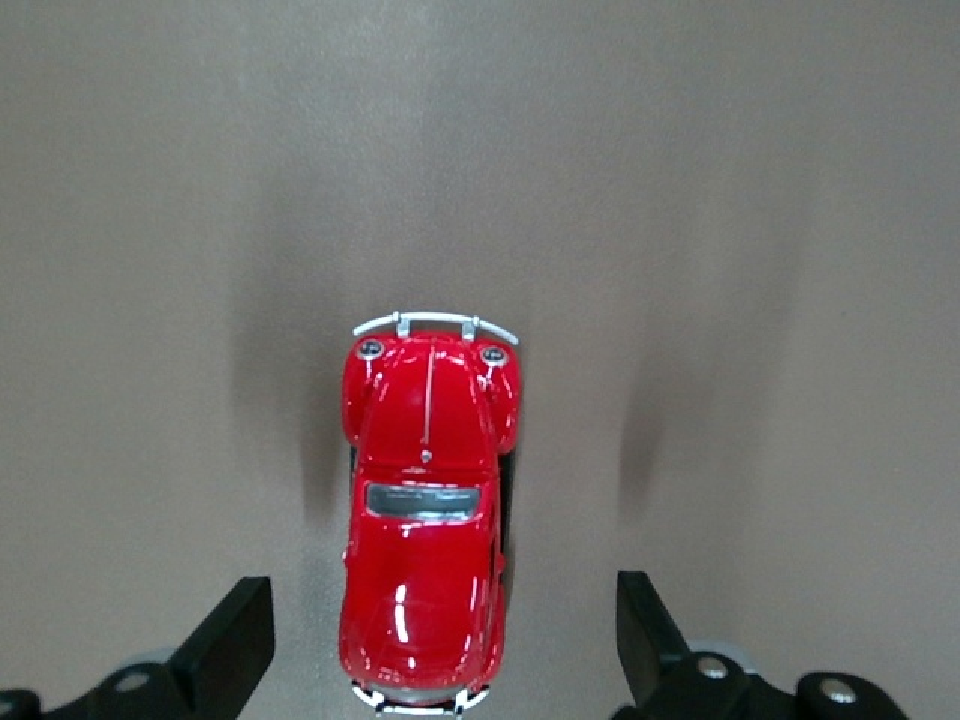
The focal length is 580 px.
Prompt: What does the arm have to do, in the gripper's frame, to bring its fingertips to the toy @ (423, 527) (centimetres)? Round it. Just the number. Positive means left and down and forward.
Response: 0, -3, -2

